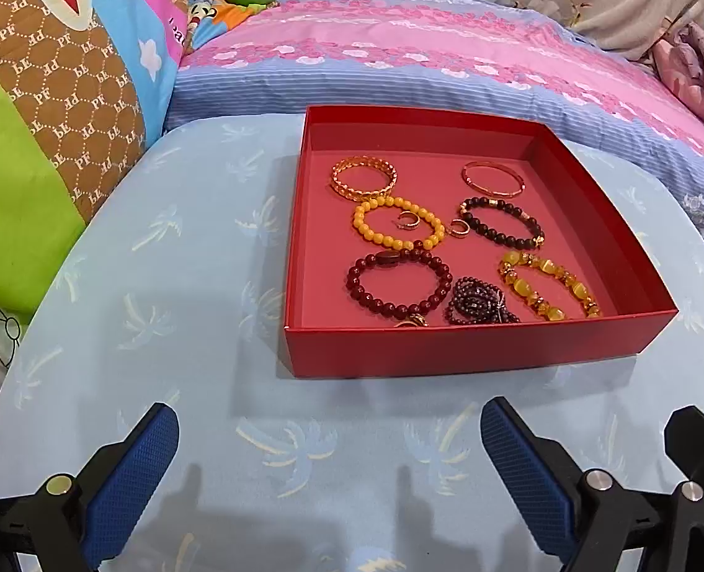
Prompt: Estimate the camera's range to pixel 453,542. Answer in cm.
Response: Depth: 15.0 cm.

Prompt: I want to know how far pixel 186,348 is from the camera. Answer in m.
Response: It's about 0.212 m away.

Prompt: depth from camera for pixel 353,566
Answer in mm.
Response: Around 142 mm.

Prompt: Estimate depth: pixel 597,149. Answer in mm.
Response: That's 442 mm.

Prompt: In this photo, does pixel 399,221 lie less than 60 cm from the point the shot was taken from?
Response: yes

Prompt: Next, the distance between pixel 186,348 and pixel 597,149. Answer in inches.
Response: My estimate is 22.1 in.

